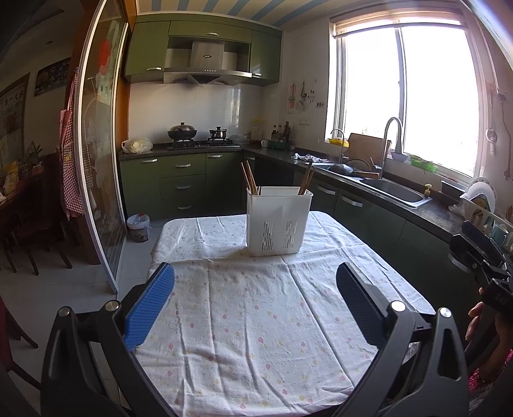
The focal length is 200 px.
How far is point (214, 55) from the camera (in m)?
1.667
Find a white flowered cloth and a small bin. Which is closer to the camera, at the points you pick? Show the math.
White flowered cloth: pixel (246, 336), depth ≈ 26.8 cm
Small bin: pixel (276, 213), depth ≈ 43.1 cm
Compare the depths: 26.8 < 43.1
Closer: white flowered cloth
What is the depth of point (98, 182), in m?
1.048
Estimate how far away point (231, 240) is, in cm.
53.5
